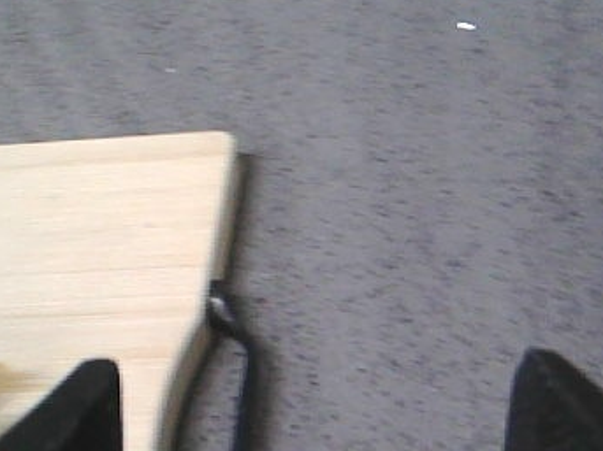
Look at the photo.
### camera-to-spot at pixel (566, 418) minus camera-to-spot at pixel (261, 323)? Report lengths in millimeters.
-222 mm

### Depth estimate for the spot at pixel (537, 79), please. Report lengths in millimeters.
391 mm

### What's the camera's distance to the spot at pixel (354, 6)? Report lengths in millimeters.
459 mm

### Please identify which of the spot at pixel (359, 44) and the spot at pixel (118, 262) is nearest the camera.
the spot at pixel (118, 262)

